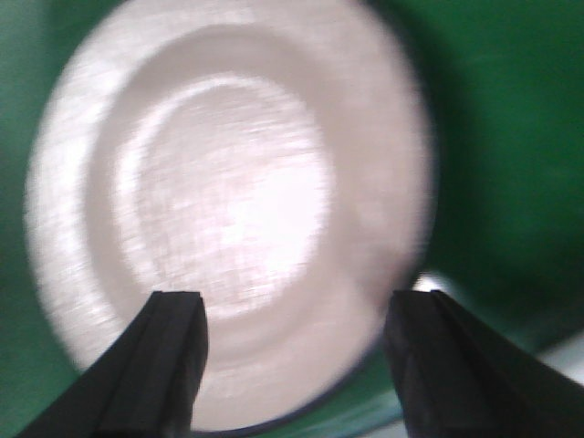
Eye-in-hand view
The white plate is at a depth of 218 mm.
